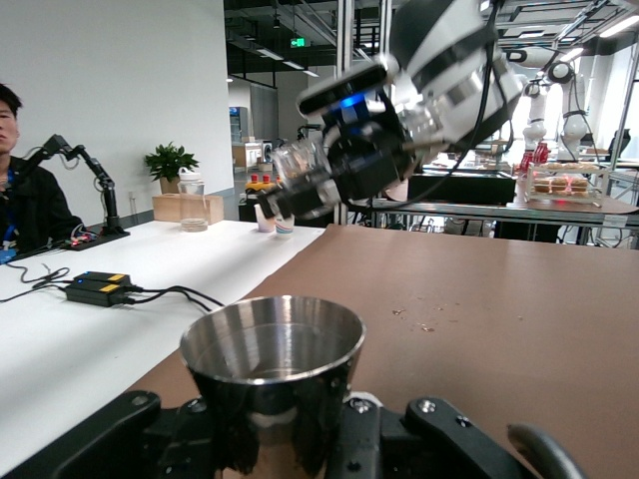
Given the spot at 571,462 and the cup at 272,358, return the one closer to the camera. Weighing the spot at 571,462 against the cup at 272,358 for camera distance, the nearer is the spot at 571,462.
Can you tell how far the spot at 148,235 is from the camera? The spot at 148,235 has a depth from the camera of 1250 mm.
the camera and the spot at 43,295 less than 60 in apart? yes
